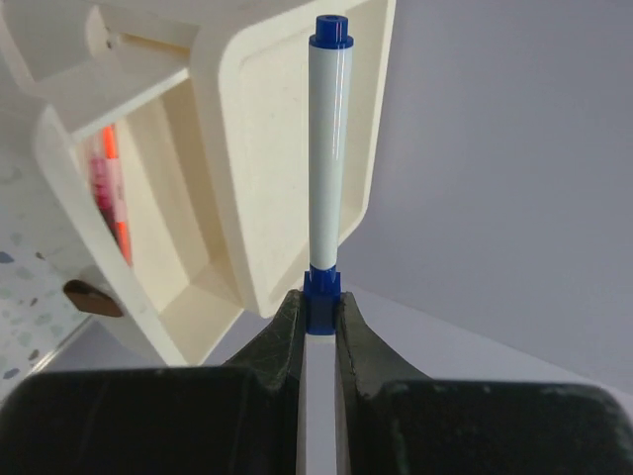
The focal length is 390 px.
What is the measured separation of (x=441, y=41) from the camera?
327mm

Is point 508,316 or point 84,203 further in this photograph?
point 508,316

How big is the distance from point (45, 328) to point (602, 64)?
60.8 centimetres

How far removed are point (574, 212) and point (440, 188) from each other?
0.132m

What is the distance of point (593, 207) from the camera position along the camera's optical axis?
36.6 cm

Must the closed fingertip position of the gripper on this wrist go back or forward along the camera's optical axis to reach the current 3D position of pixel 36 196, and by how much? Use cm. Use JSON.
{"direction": "forward", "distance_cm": 3.2}

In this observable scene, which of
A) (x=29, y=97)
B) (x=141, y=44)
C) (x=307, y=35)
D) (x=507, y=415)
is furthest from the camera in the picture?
(x=307, y=35)

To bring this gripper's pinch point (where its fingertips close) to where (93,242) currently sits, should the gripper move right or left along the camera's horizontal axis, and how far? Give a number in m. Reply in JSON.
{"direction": "left", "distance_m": 0.116}

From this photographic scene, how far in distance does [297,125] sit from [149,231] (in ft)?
0.492

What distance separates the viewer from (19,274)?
0.401 meters

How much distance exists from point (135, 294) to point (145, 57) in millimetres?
139

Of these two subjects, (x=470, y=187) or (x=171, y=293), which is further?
(x=470, y=187)

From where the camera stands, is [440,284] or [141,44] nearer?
[141,44]

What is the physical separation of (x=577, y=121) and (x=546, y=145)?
0.031m

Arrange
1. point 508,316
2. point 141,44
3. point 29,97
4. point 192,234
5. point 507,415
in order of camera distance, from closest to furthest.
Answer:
point 507,415, point 29,97, point 141,44, point 192,234, point 508,316

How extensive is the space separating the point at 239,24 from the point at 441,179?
28.3 centimetres

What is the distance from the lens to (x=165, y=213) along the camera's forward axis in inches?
13.02

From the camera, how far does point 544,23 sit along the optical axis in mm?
286

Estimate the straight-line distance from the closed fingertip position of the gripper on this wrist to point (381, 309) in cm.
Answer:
46.5

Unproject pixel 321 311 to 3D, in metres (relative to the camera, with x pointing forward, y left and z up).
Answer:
(0.132, 0.001, -0.023)

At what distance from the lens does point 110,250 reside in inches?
8.15

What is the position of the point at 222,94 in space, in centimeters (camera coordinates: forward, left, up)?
(20.7, 5.5, 8.0)

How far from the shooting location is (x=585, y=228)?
384 mm

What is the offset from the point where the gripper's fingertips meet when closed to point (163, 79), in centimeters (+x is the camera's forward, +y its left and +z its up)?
(5.2, 8.3, 10.3)

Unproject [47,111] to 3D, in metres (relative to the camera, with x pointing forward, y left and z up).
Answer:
(0.153, 0.110, 0.053)

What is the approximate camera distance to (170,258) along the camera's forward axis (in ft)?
1.173

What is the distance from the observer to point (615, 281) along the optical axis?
40.9cm
